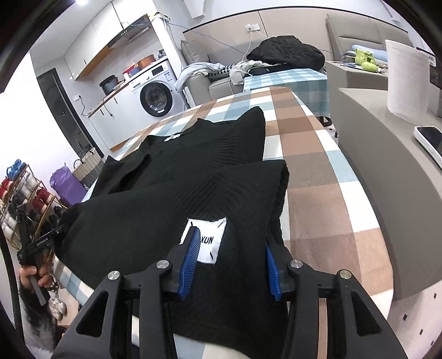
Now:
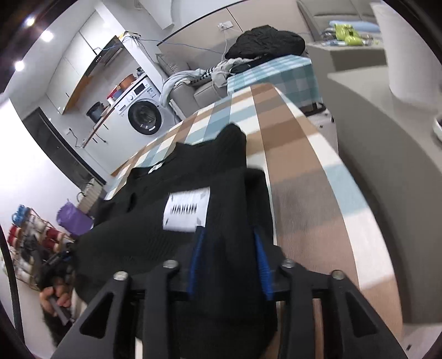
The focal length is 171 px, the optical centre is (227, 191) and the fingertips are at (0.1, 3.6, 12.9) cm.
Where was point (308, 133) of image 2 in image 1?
[317, 128]
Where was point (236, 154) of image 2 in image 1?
[258, 131]
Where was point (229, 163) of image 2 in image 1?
[251, 136]
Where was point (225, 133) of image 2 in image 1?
[250, 114]
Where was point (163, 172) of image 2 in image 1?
[180, 141]
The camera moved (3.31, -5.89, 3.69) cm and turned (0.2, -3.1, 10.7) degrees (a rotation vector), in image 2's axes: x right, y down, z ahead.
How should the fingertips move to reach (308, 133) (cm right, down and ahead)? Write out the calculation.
In image 1: (317, 128)
Lens distortion: too large to triangulate
Depth by eye ≈ 22.1 cm
Right of the camera ≈ 12.0 cm
Down from the camera ≈ -8.7 cm
Offset = (right, down, depth) - fingertips = (12.0, -8.7, 22.1) - (0.1, 3.6, 12.9) = (11.9, -12.3, 9.2) cm
Would closing now pinch that exact spot? no
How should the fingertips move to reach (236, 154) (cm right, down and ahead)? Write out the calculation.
In image 1: (258, 131)
Lens distortion: too large to triangulate
Depth by eye ≈ 23.5 cm
Right of the camera = (x - centre x) * depth / focal length = (236 - 227) * 23.5 / 171 = 1.2 cm
Down from the camera = (y - centre y) * depth / focal length = (154 - 191) * 23.5 / 171 = -5.1 cm
Offset = (right, down, depth) - fingertips = (1.2, -5.1, 23.5) - (0.1, 3.6, 12.9) = (1.1, -8.7, 10.6) cm
Would closing now pinch that exact spot? no
